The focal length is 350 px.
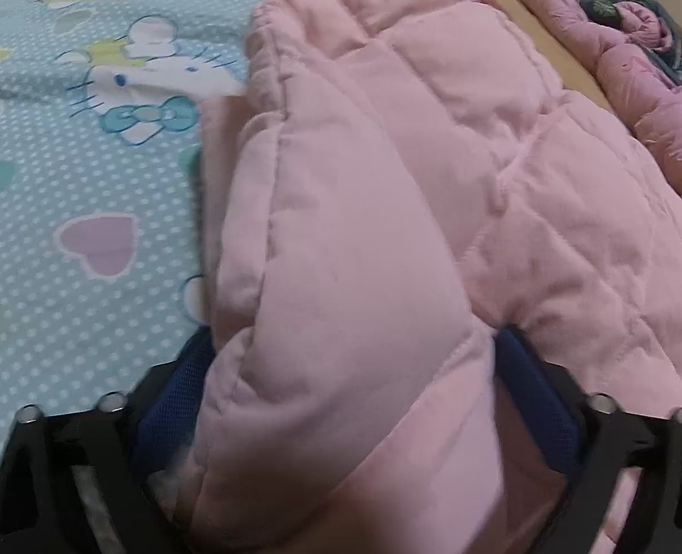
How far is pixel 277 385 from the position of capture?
67 mm

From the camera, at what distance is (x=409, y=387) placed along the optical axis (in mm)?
77

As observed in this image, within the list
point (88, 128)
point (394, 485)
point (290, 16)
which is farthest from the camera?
point (88, 128)

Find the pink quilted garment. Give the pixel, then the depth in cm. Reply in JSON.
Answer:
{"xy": [413, 217], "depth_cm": 8.5}

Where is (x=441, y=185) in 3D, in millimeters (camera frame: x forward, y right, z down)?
(99, 30, -27)

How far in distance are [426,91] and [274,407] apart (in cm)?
9.9

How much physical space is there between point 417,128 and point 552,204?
55 millimetres

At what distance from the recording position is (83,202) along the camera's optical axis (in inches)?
4.45

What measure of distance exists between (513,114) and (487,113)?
1.5 cm

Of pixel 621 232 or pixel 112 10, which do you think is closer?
pixel 621 232

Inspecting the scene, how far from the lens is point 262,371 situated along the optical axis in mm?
68

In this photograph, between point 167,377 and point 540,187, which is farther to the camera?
point 540,187

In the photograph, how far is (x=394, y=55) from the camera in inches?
3.74

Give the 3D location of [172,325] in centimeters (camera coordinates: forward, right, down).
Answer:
(11.5, -6.1, 1.9)

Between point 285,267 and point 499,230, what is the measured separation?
0.07m

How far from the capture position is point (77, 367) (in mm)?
93

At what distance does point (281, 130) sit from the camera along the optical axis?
8.0cm

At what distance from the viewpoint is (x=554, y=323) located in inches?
3.90
